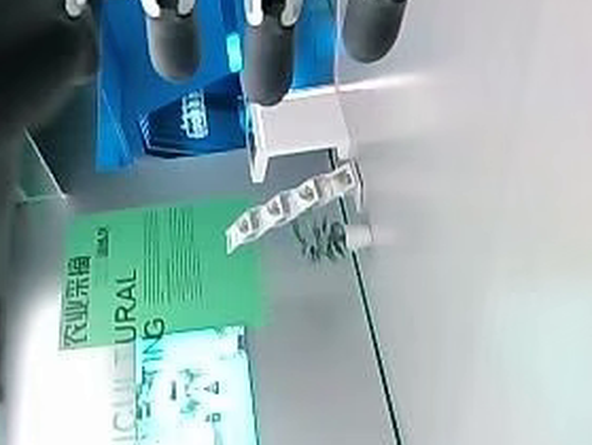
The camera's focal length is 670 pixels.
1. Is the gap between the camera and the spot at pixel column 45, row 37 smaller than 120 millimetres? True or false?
True
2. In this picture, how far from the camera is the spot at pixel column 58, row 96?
Depth: 67 millimetres.
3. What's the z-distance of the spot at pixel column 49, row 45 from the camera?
About 64 millimetres from the camera.
